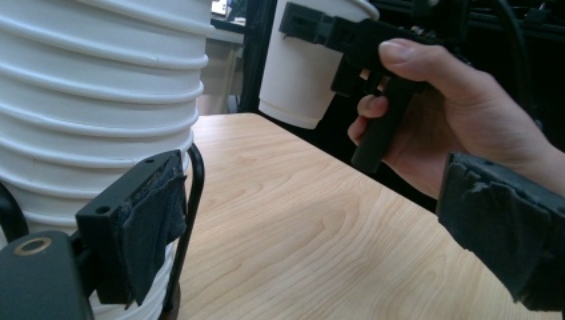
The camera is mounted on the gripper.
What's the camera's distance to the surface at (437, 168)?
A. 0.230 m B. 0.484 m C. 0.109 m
A. 0.230 m
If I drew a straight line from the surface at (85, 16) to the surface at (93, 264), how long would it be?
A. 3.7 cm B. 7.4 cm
B. 7.4 cm
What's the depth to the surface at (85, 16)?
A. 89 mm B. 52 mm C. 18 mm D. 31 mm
A. 89 mm
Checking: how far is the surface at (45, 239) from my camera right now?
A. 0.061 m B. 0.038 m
A. 0.061 m
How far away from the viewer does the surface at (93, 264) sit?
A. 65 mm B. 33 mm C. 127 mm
A. 65 mm
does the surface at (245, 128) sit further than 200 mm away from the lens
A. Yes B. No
A. Yes
